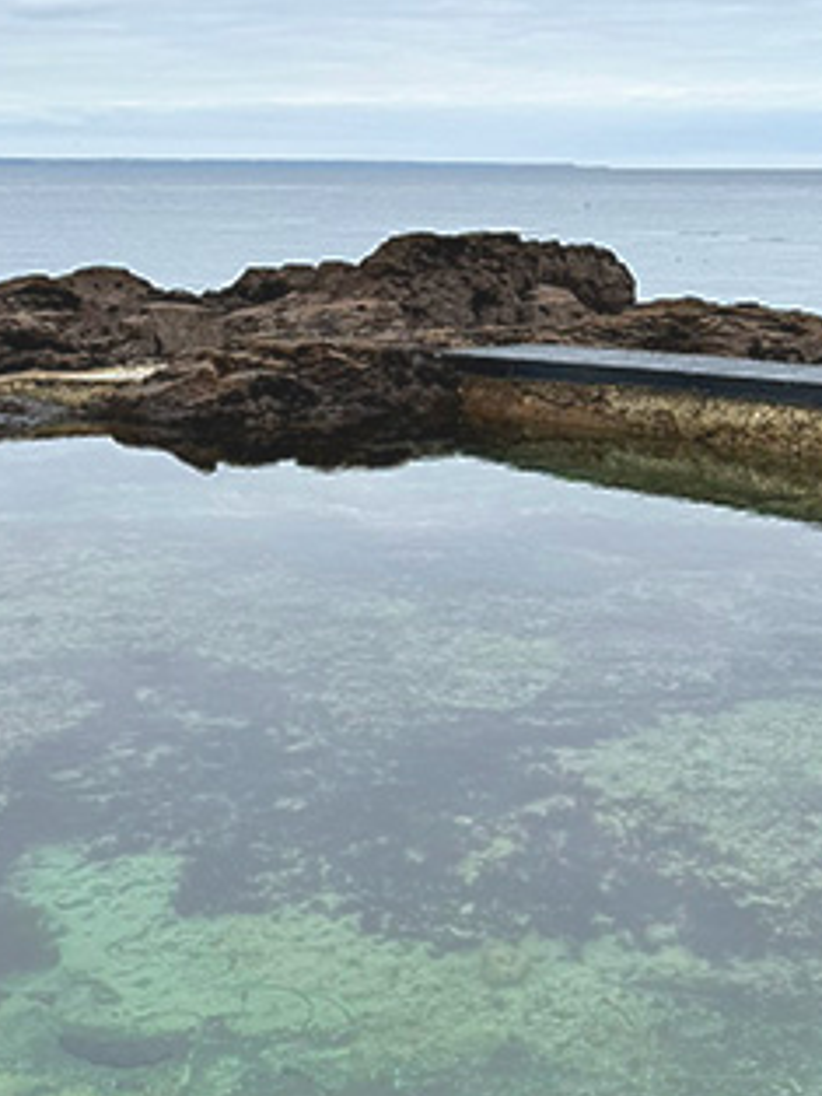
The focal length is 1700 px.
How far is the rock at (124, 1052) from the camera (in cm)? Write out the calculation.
Edge pixels: (59, 1044), (189, 1051)
Real size ≈ 27.7 cm
Apparent size = √((189 − 59)² + (1051 − 1044)²) = 130 px
Depth = focal length × real size ÷ apparent size = 1700 × 27.7 ÷ 130 = 362.2 cm
